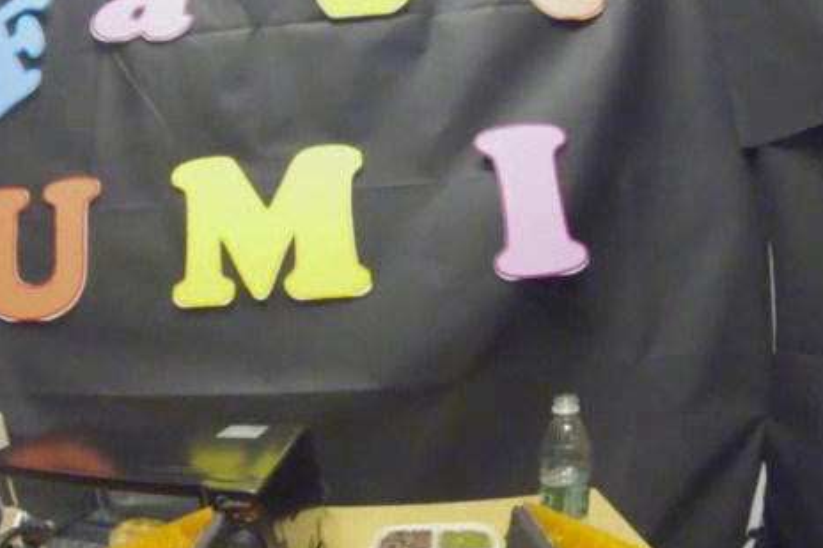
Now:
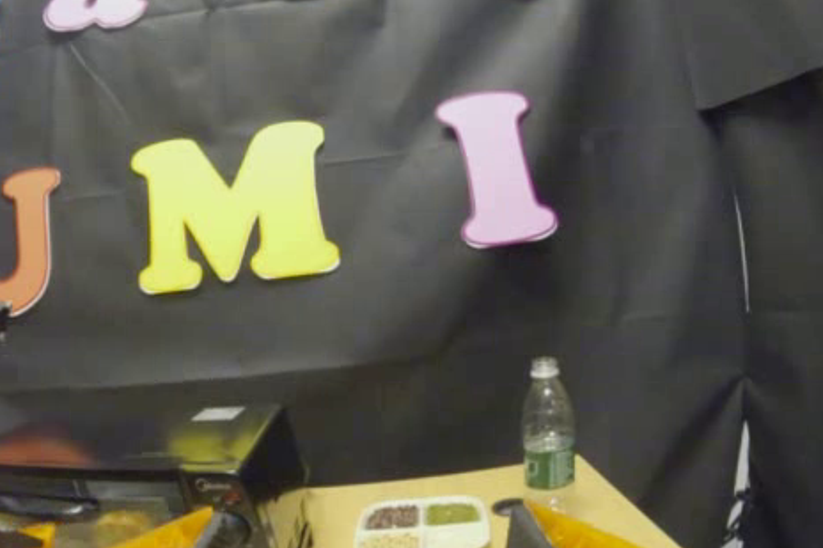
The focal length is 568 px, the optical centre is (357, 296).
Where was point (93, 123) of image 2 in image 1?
[135, 135]
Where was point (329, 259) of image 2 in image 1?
[361, 283]
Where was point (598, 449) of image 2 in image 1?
[614, 485]
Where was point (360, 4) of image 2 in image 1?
[404, 29]
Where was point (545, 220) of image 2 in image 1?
[577, 255]
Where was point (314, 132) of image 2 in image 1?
[353, 156]
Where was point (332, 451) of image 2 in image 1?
[354, 476]
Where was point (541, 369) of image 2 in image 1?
[563, 405]
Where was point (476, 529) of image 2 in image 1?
out of view
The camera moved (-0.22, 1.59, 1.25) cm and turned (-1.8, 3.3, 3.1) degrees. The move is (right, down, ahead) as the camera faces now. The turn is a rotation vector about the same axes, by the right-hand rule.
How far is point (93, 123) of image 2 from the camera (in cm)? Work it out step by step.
In image 1: (135, 135)
Lens distortion: too large to triangulate
Depth by eye ~ 96.3 cm
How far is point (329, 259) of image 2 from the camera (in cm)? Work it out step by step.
In image 1: (361, 283)
Lens distortion: small
Corrected for the turn = (361, 283) rotated by (1.8, -3.3, -3.1) degrees = (327, 266)
Shift in y = 266 - 259 = 7 px, too small to triangulate
Depth by eye ~ 96.7 cm
